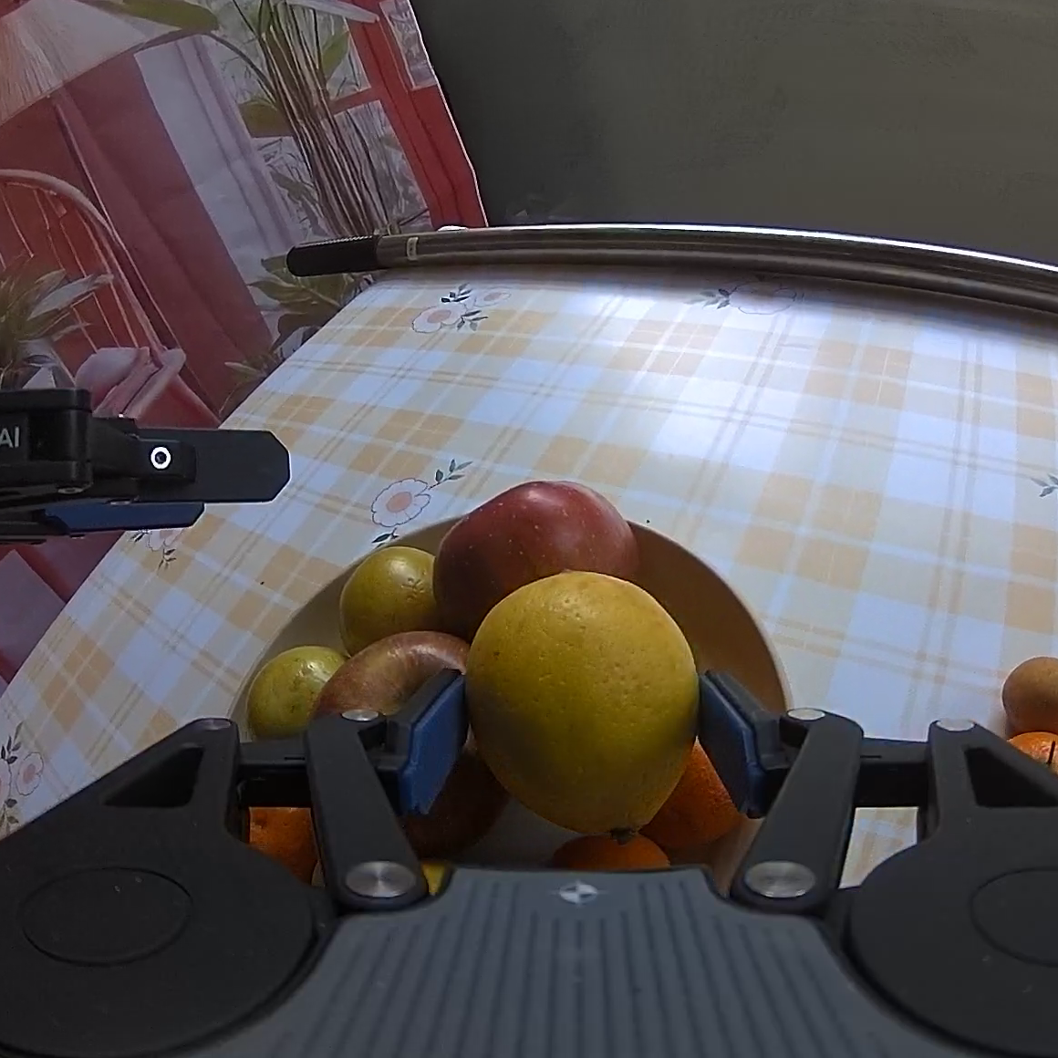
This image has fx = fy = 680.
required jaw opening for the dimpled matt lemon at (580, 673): 4.4 centimetres
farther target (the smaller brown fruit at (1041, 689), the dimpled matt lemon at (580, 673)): the smaller brown fruit
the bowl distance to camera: 21.0 centimetres
